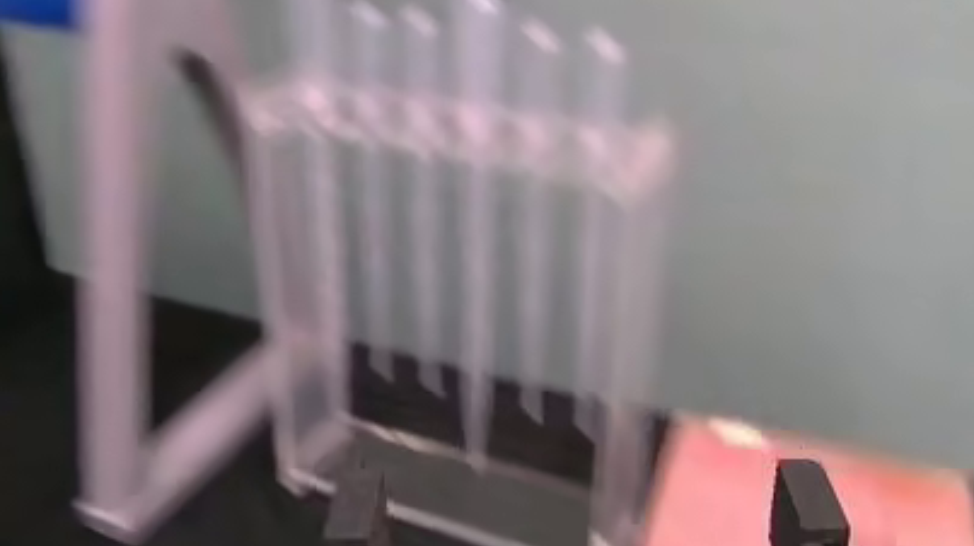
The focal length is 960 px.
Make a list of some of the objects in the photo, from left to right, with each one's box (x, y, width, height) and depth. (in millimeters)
clear plastic pipette: [350, 0, 44, 379]; 347 mm
clear plastic pipette: [401, 7, 44, 387]; 339 mm
clear plastic pipette: [517, 22, 46, 401]; 328 mm

